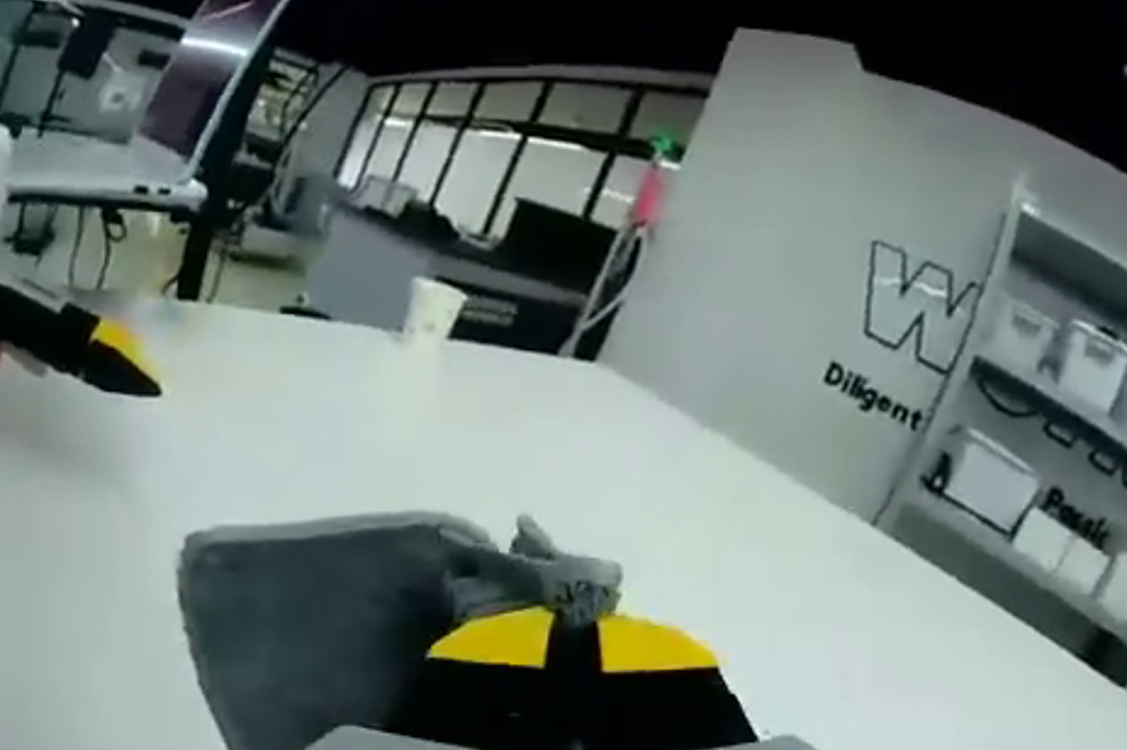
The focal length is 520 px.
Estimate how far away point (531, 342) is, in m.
2.714
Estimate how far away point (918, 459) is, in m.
1.477
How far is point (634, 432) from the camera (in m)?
0.688
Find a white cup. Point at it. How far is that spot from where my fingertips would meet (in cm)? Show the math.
Where the fingertips would meet: at (600, 586), depth ≈ 12.8 cm
White cup: at (434, 303), depth ≈ 61.8 cm
Ahead = object depth - fingertip depth = 61.8 - 12.8 = 49.0 cm
Right of the fingertips ≈ -16.2 cm
Down from the fingertips ≈ -14.5 cm
Straight-line distance = sqrt(ahead^2 + right^2 + down^2) = sqrt(49.0^2 + (-16.2)^2 + (-14.5)^2) = 53.6 cm
